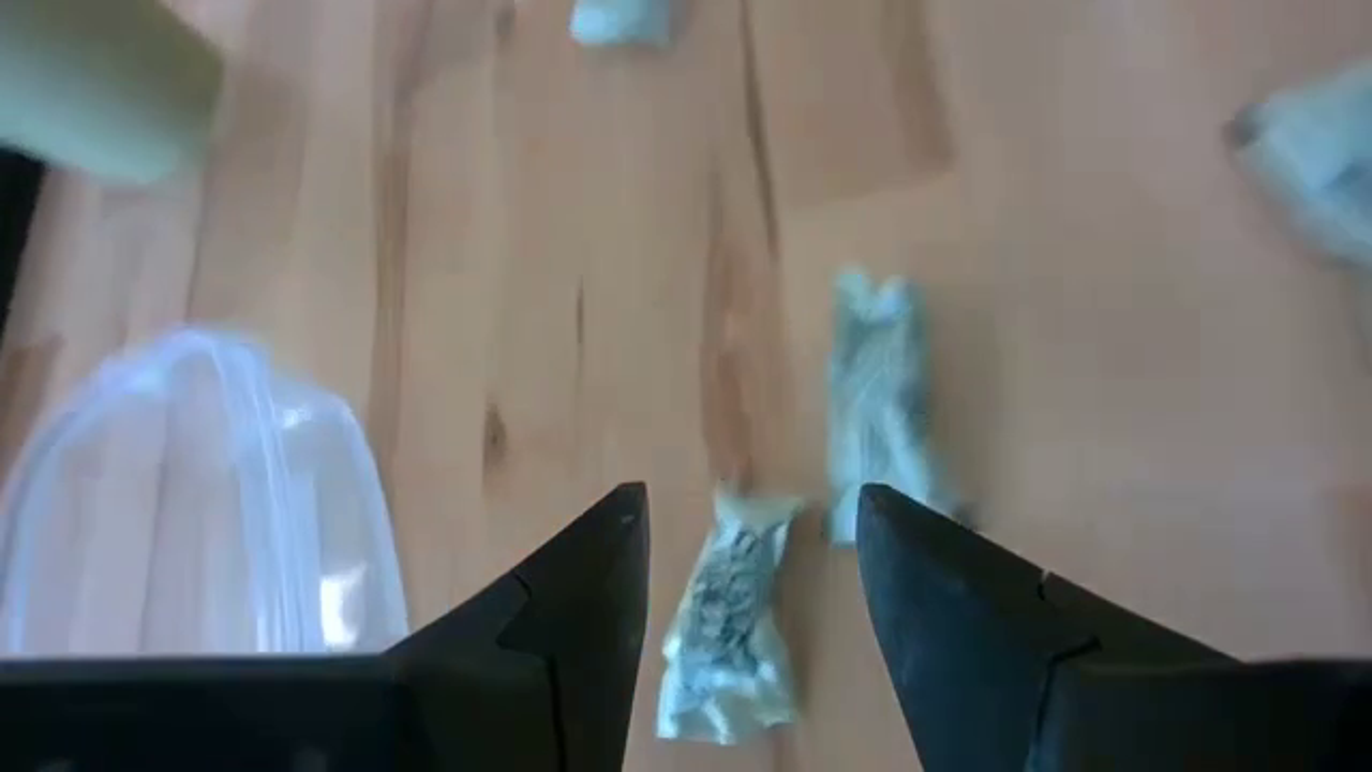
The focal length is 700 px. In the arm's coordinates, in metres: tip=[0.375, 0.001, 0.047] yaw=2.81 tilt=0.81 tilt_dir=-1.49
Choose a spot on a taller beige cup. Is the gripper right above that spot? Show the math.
Taller beige cup: at (112, 73)
Spot straight below the gripper: (818, 551)
Gap right in the picture ≈ -0.244 m
Gap up in the picture ≈ 0.184 m
Picture right, in the arm's axes = (cos(yaw), sin(yaw)) = (cos(2.81), sin(2.81)) = (-0.946, 0.326)
Picture up, in the arm's axes = (-sin(yaw), cos(yaw)) = (-0.326, -0.946)
Move = gap right × picture right + gap up × picture up = -0.244 × (-0.946, 0.326) + 0.184 × (-0.326, -0.946) = (0.171, -0.254) m
Target = tip + move = (0.375, 0.001) + (0.171, -0.254) = (0.546, -0.253) m
Distance to move = √(0.171² + (-0.254)²) = 0.306 m
Lined up (within 0.02 m)? 0.306 ≥ 0.02, so no
